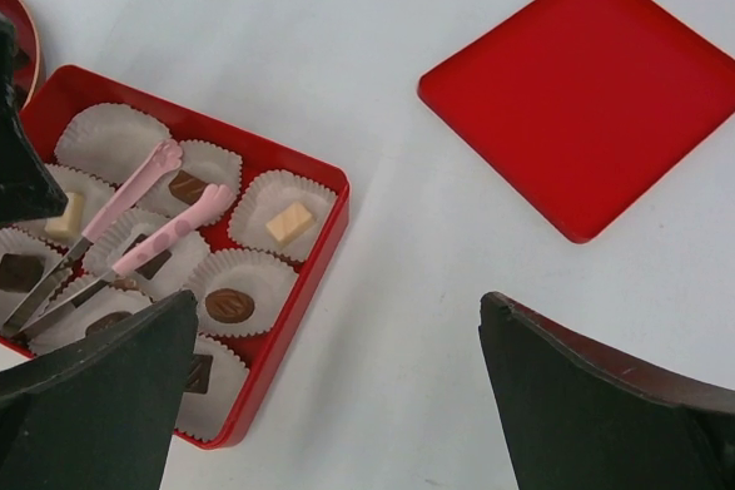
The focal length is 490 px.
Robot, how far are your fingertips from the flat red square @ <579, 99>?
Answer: 0.379 m
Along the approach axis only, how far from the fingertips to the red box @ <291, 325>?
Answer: 0.085 m
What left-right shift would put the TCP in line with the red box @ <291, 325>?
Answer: left 0.032 m
